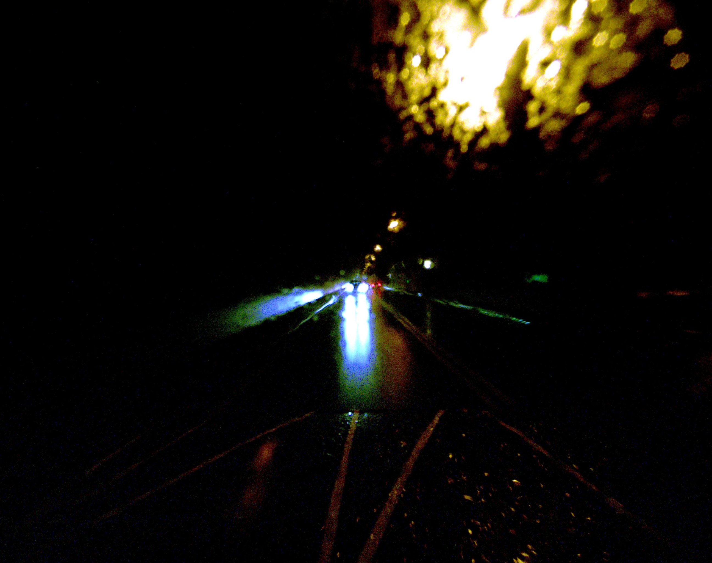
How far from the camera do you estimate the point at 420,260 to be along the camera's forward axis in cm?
2701

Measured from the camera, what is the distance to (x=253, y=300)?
817 centimetres

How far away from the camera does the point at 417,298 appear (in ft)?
70.5

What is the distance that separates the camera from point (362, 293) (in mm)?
28331

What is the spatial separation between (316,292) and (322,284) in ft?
12.5

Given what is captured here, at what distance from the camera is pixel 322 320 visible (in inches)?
414

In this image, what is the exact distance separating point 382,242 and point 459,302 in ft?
32.4

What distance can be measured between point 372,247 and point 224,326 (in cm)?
2073

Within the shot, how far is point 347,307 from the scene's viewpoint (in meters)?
15.7

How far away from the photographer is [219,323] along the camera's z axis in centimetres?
610

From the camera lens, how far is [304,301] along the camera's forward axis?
599 inches

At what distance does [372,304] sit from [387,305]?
116cm

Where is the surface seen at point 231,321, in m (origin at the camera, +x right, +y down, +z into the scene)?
(-3.34, 0.97, 6.62)

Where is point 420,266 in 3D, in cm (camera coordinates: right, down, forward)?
(702, -192, 2763)

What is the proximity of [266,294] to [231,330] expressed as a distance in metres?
2.94

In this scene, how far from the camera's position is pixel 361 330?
8437mm

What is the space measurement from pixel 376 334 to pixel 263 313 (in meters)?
4.00

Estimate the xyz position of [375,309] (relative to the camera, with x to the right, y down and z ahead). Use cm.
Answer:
(104, 144, 1404)
